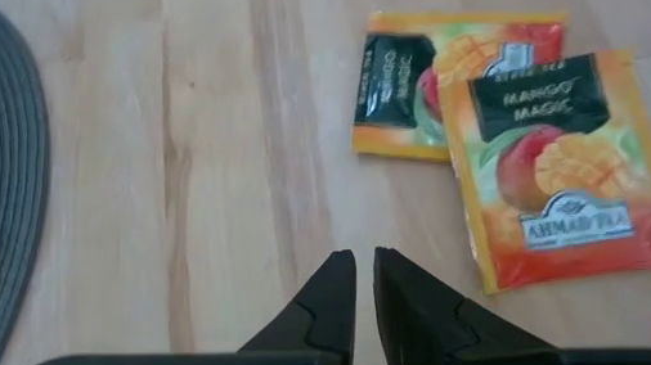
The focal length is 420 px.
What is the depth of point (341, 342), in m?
0.061
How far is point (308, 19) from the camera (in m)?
0.192
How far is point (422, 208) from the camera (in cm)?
15.3
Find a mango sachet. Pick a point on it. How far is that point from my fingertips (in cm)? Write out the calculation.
Where the fingertips would meet: pixel (360, 260), depth: about 11.0 cm
Mango sachet: pixel (573, 203), depth: about 13.5 cm
Ahead = object depth - fingertip depth = 13.5 - 11.0 = 2.5 cm
Right of the fingertips: about 7.2 cm
Down from the fingertips: about -1.4 cm
Straight-line distance = sqrt(ahead^2 + right^2 + down^2) = sqrt(2.5^2 + 7.2^2 + (-1.4)^2) = 7.7 cm
